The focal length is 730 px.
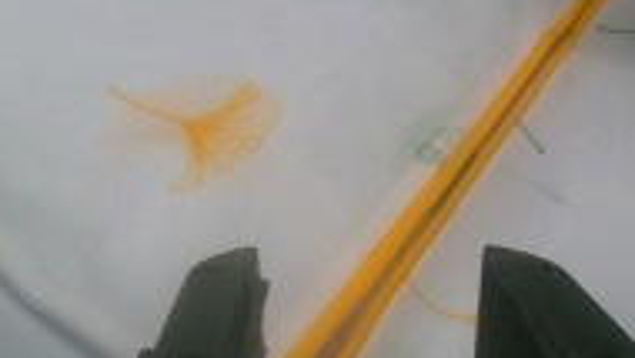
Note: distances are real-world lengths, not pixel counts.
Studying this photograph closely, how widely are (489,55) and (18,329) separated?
0.200m

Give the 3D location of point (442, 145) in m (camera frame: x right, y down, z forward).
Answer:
(0.044, -0.011, 0.260)

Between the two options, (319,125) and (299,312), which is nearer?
(299,312)

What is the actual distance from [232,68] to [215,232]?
6.9 cm

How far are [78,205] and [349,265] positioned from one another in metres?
0.084

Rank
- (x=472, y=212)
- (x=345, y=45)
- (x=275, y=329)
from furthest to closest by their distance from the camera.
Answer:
(x=345, y=45) → (x=472, y=212) → (x=275, y=329)

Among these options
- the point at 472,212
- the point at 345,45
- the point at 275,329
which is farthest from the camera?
the point at 345,45

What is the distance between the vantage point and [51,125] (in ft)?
0.768

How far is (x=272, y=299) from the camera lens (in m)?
0.211

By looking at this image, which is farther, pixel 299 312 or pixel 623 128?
pixel 623 128

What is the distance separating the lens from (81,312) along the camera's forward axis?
7.79 inches

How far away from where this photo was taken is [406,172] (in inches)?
9.82

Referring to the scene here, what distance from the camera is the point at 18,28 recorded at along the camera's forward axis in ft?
0.840

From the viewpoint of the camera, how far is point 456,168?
0.255m

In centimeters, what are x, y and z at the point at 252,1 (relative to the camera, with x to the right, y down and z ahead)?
(-2.5, -6.7, 28.6)

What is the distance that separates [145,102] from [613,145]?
0.171 metres

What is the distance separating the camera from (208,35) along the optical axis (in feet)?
0.889

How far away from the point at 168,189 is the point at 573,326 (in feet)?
0.543

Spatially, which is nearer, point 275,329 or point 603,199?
point 275,329

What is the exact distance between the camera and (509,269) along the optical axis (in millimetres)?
97

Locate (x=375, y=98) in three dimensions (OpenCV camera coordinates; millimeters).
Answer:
(21, -28, 267)

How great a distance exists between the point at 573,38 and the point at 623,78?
26 mm

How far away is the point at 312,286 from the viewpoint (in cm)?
21.7
